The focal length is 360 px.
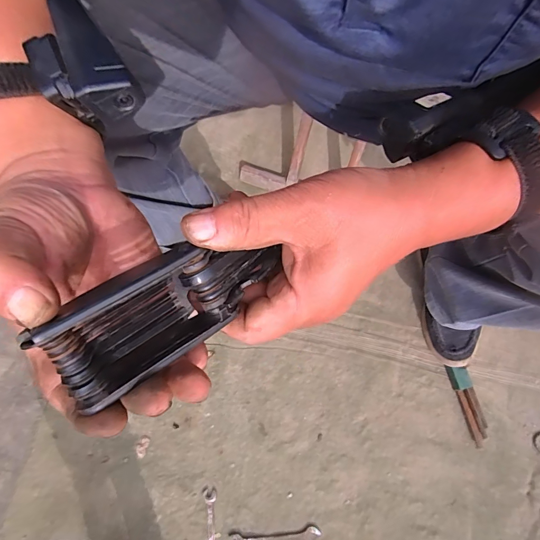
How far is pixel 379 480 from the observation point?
58.0 centimetres

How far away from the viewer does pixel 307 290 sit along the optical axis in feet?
0.597

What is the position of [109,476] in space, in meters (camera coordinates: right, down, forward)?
(-0.272, 0.356, 0.608)

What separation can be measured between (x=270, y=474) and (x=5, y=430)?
48.8 centimetres

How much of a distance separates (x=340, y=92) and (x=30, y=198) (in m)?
0.245

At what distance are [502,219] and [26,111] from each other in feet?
0.916

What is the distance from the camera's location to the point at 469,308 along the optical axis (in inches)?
19.21

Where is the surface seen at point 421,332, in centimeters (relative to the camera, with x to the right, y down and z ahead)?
(28.9, 11.9, 65.1)

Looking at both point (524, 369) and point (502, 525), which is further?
point (524, 369)

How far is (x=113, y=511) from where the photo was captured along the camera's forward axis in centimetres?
59.4

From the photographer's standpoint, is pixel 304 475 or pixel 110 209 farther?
pixel 304 475

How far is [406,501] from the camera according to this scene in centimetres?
55.1

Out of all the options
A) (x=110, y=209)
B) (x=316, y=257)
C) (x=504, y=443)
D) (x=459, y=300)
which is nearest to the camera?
(x=316, y=257)

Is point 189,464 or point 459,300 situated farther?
point 189,464

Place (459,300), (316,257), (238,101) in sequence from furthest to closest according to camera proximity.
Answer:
(459,300)
(238,101)
(316,257)

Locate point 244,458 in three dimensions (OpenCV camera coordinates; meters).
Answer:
(-0.042, 0.332, 0.607)

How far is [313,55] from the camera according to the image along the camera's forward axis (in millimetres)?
262

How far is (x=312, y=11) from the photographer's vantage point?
8.03 inches

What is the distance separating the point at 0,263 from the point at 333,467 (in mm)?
599

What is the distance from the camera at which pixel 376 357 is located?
24.86 inches

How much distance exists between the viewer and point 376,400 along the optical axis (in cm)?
61.5

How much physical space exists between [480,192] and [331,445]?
1.774ft
